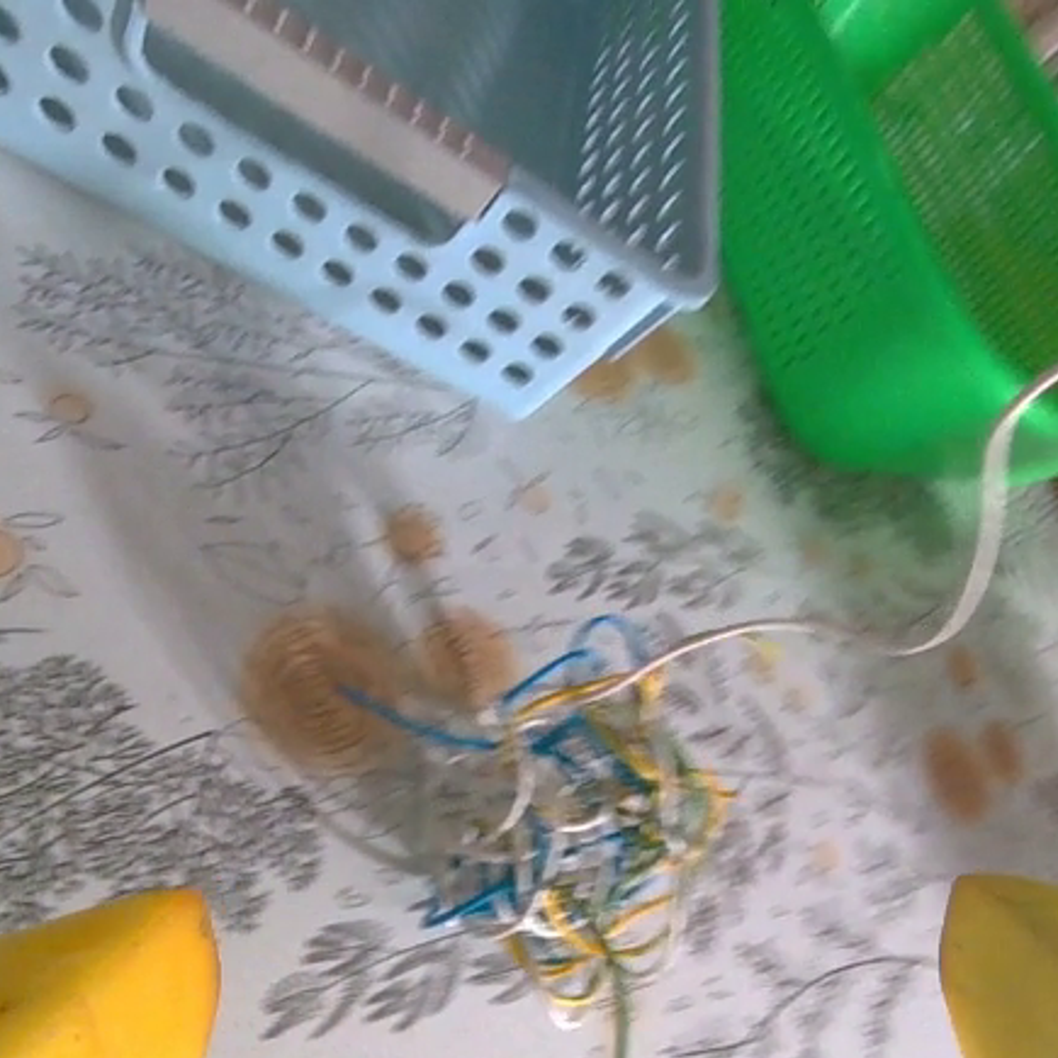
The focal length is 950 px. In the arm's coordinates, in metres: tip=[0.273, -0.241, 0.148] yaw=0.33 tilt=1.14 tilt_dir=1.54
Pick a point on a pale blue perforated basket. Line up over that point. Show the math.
Pale blue perforated basket: pixel (570, 120)
Going straight down, the gripper lands at: (176, 1053)
Offset right in the picture ≈ 0.078 m
Offset up in the picture ≈ 0.342 m
Picture right, in the arm's axes = (cos(yaw), sin(yaw)) = (cos(0.33), sin(0.33)) = (0.946, 0.324)
Picture up, in the arm's axes = (-sin(yaw), cos(yaw)) = (-0.324, 0.946)
Move = offset right × picture right + offset up × picture up = 0.078 × (0.946, 0.324) + 0.342 × (-0.324, 0.946) = (-0.037, 0.349) m
Goal = tip + move = (0.273, -0.241) + (-0.037, 0.349) = (0.236, 0.108) m
Length of the move = √((-0.037)² + 0.349²) = 0.351 m
Lined up already (within 0.02 m)? 0.351 ≥ 0.02, so no
